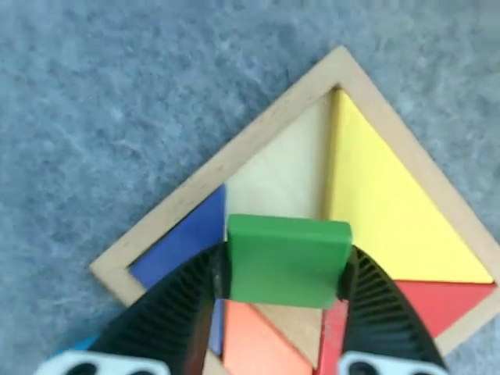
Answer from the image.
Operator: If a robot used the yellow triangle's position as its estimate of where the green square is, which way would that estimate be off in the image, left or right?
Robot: right
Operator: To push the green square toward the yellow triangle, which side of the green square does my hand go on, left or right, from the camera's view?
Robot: left
